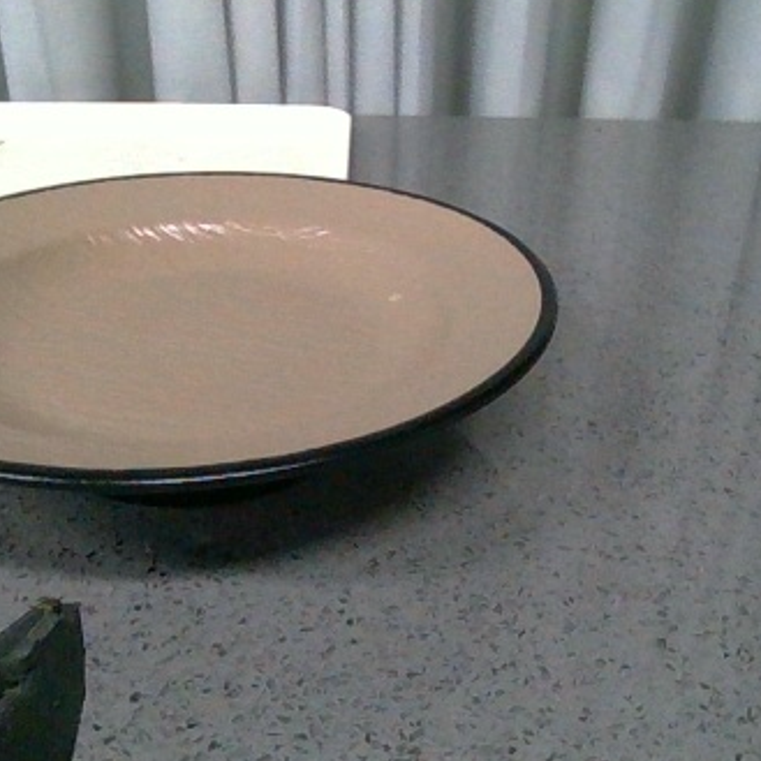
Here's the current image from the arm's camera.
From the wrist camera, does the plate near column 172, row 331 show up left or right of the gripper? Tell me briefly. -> Looks like left.
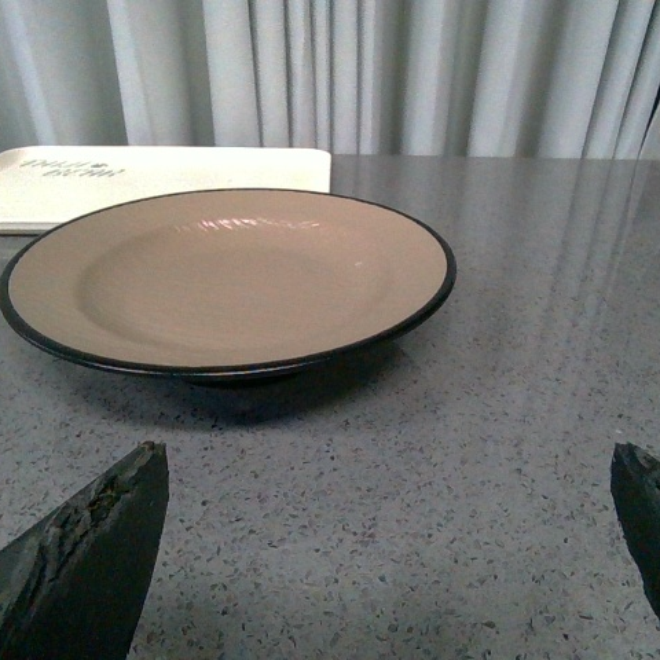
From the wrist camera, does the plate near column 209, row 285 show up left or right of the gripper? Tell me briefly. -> Looks like left.
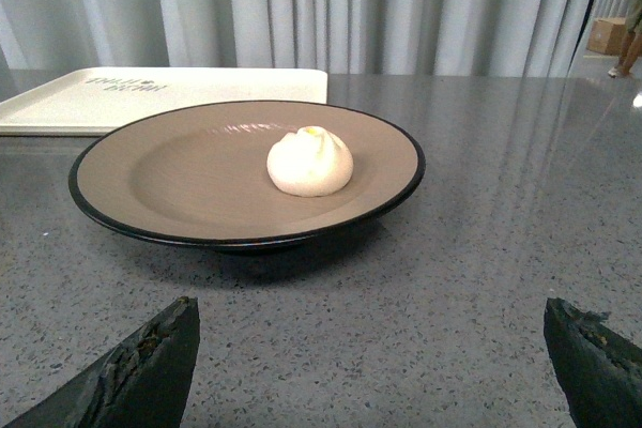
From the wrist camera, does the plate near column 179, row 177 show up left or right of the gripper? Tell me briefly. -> Looks like left.
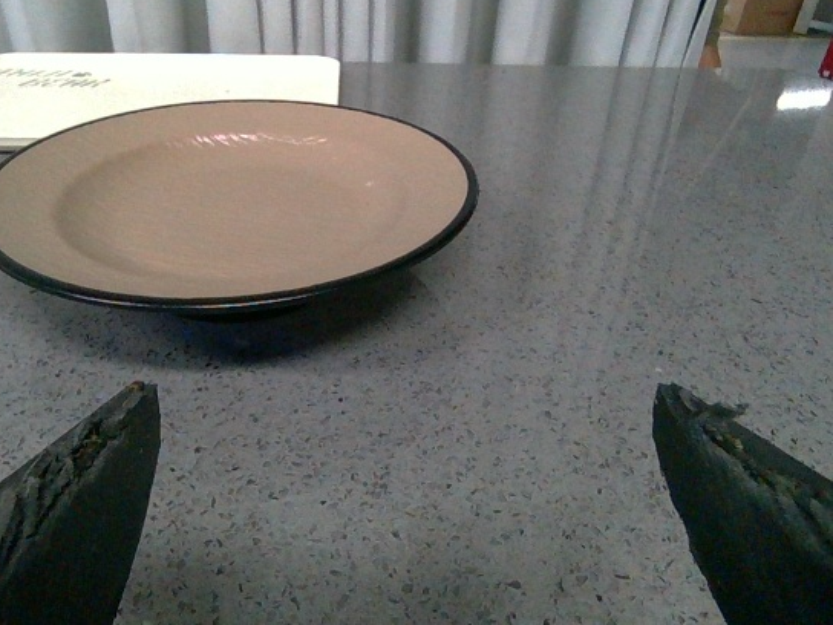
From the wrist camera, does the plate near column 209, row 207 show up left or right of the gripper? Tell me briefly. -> Looks like left.
